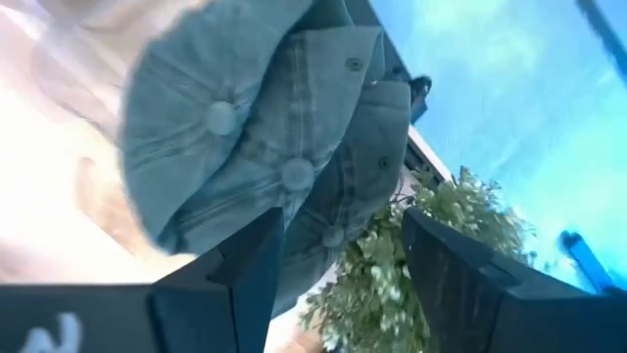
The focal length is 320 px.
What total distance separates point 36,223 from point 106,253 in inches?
2.81

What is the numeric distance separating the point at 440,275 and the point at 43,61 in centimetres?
39.0

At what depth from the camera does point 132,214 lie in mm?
331

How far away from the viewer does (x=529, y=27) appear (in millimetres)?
1067

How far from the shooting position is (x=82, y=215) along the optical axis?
12.71 inches

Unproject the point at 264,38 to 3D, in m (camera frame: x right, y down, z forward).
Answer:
(-0.022, -0.064, 0.146)

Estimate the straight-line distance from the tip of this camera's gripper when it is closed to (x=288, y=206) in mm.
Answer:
56

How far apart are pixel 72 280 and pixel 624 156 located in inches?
71.26

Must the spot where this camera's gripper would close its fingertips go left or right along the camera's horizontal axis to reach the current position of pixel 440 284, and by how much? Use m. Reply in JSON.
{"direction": "right", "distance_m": 0.023}

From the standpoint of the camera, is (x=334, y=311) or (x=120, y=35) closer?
(x=334, y=311)

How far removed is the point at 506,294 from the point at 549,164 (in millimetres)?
1443

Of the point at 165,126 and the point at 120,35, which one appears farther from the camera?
the point at 120,35

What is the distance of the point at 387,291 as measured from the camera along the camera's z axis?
0.638 ft

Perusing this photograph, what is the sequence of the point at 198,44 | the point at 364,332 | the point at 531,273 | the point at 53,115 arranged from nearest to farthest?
the point at 531,273, the point at 198,44, the point at 364,332, the point at 53,115

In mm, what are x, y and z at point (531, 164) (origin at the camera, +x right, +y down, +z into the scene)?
(828, -47, 1189)

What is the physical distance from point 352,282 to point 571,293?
0.541 ft

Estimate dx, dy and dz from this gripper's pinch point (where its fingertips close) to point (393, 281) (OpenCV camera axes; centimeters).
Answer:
(3.9, 4.6, 8.4)

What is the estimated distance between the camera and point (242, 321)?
65 millimetres

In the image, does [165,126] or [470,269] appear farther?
[165,126]

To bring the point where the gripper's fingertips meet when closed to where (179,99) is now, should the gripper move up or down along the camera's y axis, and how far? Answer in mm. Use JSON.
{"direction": "up", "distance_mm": 55}

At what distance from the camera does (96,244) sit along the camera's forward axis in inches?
12.92

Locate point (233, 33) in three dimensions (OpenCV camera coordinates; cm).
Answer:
(-3.7, -6.6, 14.7)

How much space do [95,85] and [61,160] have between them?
82mm

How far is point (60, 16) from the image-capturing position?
0.985 ft

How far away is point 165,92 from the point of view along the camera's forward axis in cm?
15.1

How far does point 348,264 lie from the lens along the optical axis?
0.213 metres

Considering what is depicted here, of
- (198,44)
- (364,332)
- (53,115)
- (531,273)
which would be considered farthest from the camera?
(53,115)
